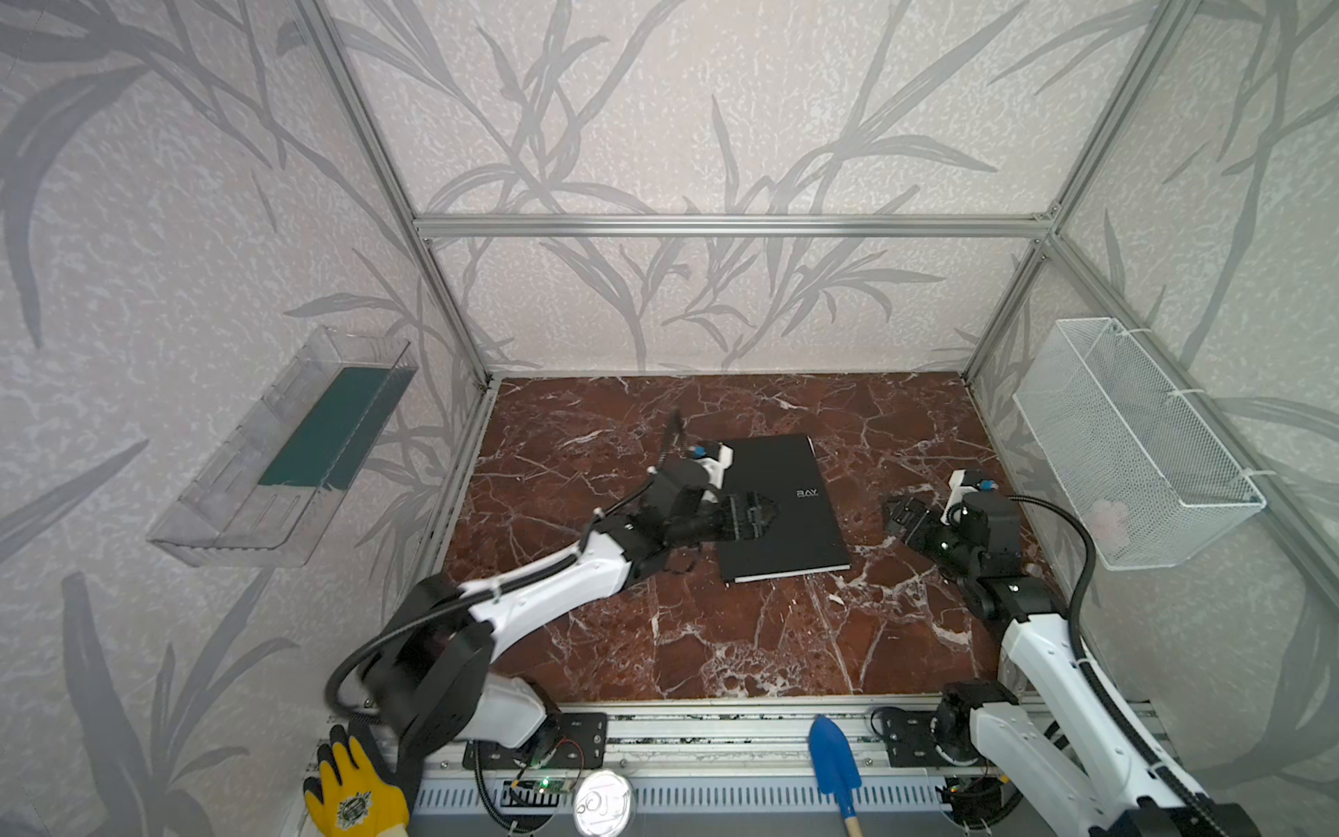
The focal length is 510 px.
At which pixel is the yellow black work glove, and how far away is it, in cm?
(355, 791), 69.2 cm
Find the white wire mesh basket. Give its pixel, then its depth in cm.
(1160, 502), 62.0 cm
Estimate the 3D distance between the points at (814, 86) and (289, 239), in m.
0.803
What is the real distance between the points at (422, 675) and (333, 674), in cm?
6.4
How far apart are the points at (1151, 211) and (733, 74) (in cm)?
67.4
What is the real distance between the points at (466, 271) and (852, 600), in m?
0.981
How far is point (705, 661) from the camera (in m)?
0.830
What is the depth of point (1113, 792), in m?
0.426
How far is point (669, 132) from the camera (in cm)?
86.0
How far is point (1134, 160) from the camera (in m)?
0.816
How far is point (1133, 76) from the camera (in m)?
0.772
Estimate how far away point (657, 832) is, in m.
0.692
